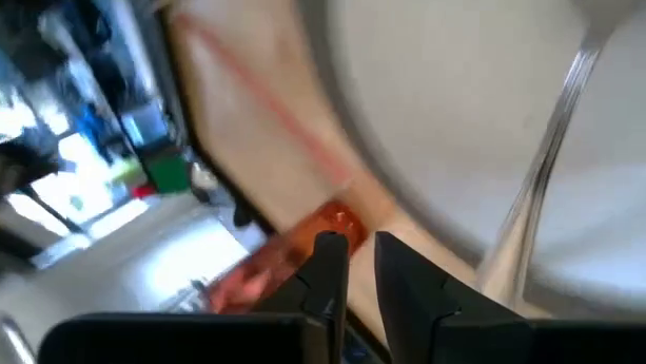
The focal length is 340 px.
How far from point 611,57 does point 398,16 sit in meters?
0.10

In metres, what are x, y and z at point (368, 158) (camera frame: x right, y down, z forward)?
(0.038, -0.020, 0.289)

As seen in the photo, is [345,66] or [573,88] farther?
[345,66]

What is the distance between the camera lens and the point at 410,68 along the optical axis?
204 millimetres

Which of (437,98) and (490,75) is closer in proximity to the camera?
(490,75)

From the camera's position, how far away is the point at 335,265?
7.8 centimetres

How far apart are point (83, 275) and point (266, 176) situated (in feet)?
13.33

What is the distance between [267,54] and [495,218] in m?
0.24

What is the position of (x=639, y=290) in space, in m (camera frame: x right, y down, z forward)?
(0.164, 0.056, 0.170)

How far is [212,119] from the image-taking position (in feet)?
1.80

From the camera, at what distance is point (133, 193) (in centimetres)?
318.8

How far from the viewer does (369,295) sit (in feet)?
1.54

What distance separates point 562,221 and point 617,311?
0.208 feet

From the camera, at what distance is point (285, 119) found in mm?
368

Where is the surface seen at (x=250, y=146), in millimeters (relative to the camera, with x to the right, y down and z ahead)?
(-104, -51, 490)

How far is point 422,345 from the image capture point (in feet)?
0.21

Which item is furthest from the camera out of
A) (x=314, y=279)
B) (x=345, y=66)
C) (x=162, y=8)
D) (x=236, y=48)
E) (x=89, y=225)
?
(x=89, y=225)

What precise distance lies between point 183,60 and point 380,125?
1.196 ft

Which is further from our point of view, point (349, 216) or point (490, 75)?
point (349, 216)

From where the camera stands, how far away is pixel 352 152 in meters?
0.31

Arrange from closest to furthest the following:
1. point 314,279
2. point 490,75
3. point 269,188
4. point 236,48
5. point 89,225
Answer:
point 314,279
point 490,75
point 236,48
point 269,188
point 89,225

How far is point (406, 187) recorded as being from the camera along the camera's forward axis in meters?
0.27

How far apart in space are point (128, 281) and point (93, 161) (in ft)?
4.33
